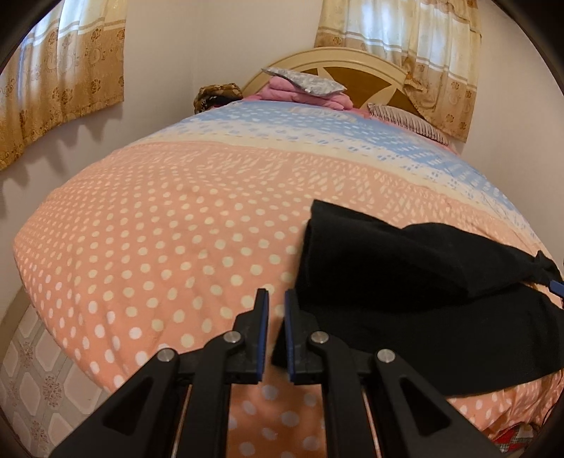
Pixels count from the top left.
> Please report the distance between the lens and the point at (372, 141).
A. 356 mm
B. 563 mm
B
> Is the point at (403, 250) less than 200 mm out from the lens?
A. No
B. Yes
B
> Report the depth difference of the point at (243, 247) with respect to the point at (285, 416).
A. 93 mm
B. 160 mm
A
